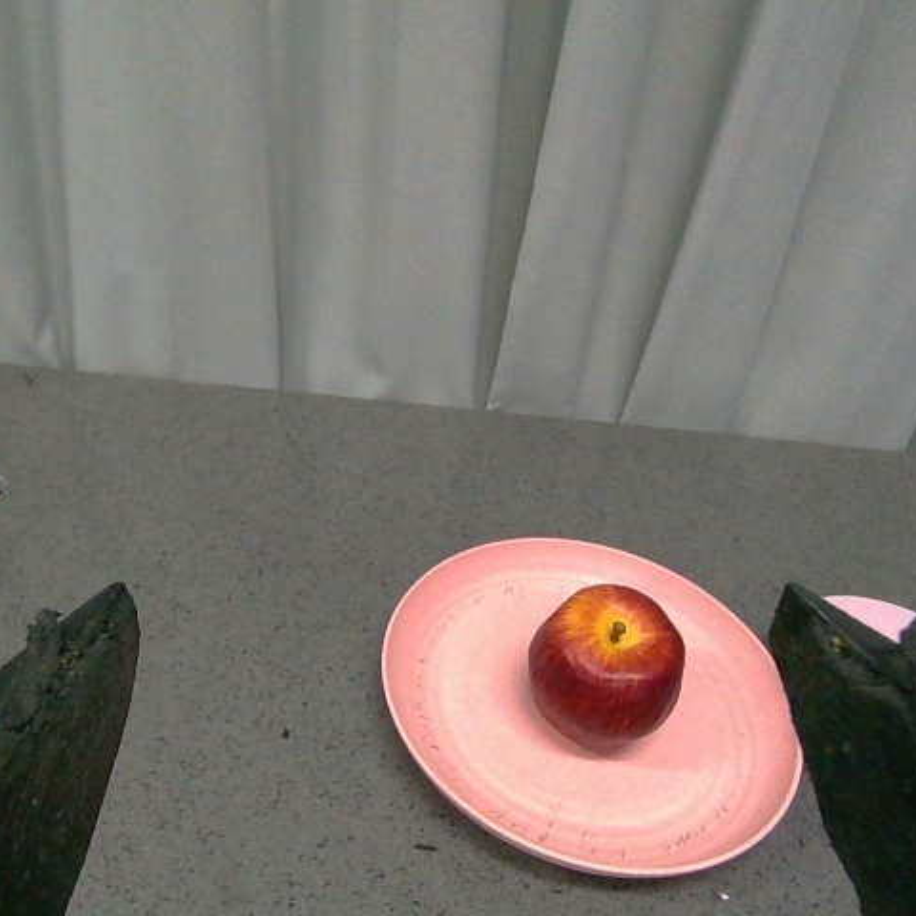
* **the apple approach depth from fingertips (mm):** 202
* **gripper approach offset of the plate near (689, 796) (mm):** 175
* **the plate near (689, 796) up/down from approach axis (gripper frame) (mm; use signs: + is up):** -275
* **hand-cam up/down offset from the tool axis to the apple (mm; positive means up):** -203
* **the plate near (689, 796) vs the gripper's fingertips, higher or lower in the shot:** lower
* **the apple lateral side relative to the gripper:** right
